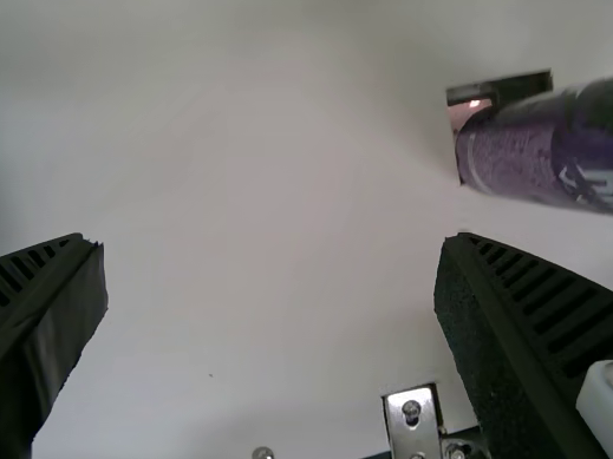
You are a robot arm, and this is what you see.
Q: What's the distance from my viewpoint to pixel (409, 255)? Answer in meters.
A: 0.295
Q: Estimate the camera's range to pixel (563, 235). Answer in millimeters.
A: 304
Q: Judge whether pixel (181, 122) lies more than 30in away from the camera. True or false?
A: false
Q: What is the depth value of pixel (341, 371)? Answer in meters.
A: 0.303
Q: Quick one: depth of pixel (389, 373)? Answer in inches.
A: 12.1
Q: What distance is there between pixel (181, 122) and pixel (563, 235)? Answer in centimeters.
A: 25.5
